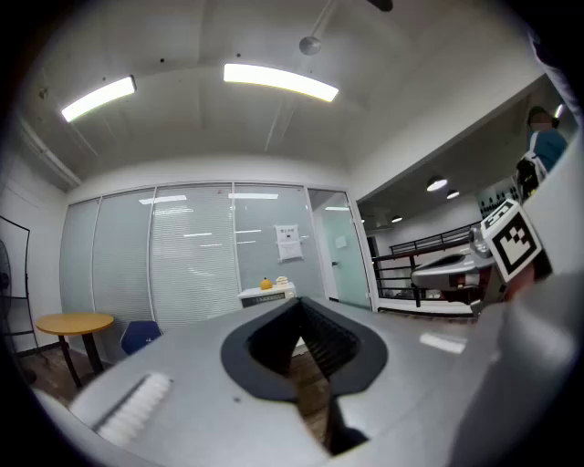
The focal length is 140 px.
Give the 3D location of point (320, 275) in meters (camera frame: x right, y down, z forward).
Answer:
(0.372, 0.602, 1.821)

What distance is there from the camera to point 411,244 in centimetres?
439.5

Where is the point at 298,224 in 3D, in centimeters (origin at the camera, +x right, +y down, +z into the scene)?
(7.1, -9.4, 191.0)

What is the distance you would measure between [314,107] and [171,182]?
8.360ft

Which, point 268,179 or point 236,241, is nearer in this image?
point 236,241

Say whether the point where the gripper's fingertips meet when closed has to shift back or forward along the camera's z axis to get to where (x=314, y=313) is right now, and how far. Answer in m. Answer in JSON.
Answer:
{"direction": "back", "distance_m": 0.020}

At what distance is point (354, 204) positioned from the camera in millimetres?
2428

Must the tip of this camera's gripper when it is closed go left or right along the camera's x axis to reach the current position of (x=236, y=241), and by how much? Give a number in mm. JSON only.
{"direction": "left", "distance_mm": 689}

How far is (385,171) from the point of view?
72.22 inches

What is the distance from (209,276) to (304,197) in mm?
1678

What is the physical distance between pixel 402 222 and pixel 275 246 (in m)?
5.470

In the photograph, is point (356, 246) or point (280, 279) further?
point (356, 246)

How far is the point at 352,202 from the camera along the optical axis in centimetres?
243.3

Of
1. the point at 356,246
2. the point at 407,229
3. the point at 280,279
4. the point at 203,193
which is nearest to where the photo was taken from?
the point at 280,279

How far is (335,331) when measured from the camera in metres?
0.068

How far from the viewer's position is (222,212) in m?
1.585

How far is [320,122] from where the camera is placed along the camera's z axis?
7.224 ft

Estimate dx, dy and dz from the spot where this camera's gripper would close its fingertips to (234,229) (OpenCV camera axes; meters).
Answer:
(-0.724, -0.079, 1.481)

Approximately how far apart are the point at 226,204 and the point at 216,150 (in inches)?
38.54

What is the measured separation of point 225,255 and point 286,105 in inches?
78.68

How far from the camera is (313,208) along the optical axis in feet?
7.070

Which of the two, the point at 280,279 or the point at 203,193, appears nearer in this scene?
the point at 280,279

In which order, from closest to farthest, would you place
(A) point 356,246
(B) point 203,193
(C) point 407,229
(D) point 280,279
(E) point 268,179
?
1. (D) point 280,279
2. (B) point 203,193
3. (E) point 268,179
4. (A) point 356,246
5. (C) point 407,229

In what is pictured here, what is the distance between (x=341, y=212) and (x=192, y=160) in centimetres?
261.0

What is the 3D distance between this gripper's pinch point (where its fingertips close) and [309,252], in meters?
1.773

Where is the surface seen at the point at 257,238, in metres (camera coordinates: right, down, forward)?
(-0.446, 0.087, 1.661)

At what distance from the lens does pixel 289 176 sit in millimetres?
2081
